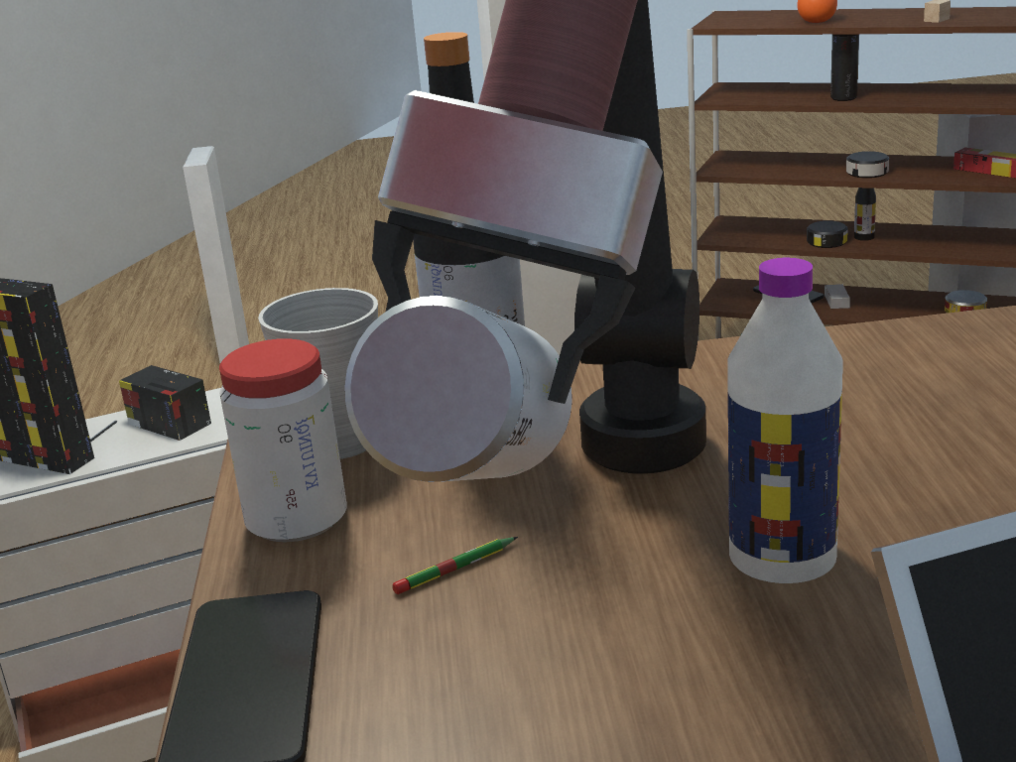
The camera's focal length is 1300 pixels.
- will need to grip the can, how wide is it
Answer in millimetres. A rough figure will do.
- 89 millimetres.
- how wide would u say the jar is
Answer in millimetres. A rough figure will do.
- 69 millimetres.
- Determine whether the bottle near (784,433) is narrower than 100 millimetres.
- Yes.
- How long does the jar measure from end to end? Answer in millimetres. A rough figure will do.
- 136 millimetres.
